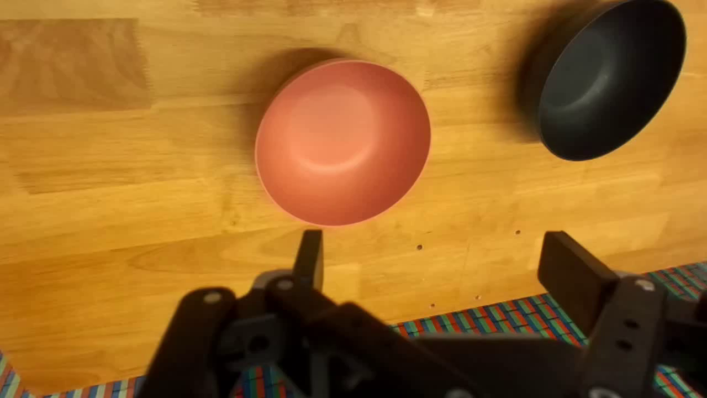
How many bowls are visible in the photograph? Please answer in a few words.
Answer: Two bowls.
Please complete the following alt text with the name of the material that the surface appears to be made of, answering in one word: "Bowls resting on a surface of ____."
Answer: Wood
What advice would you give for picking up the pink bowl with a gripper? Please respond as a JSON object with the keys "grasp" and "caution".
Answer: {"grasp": "Pinch the rim with one finger inside the bowl and one outside.", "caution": "Grip gently and keep the bowl level while lifting."}
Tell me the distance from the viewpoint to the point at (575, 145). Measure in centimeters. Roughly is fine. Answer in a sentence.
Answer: Its depth is about 50 centimeters.
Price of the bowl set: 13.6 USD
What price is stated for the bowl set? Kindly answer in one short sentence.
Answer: The stated price of the bowl set is 13.6 USD.
